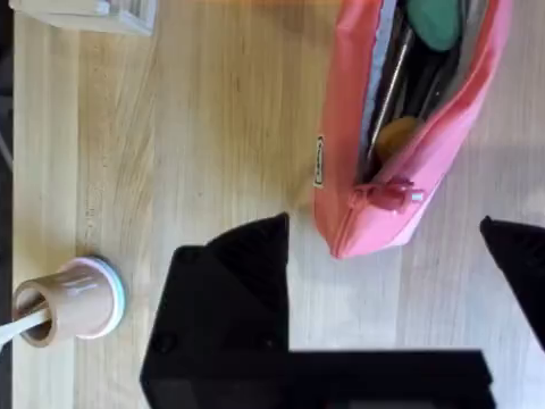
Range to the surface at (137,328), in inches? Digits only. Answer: 15.9
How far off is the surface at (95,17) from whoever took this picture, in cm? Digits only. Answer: 35.3
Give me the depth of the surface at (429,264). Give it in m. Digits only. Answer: 0.307
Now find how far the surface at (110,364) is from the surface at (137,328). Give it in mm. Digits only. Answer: 52
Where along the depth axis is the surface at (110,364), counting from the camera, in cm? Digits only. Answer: 41.9
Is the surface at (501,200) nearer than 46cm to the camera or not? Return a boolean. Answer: True
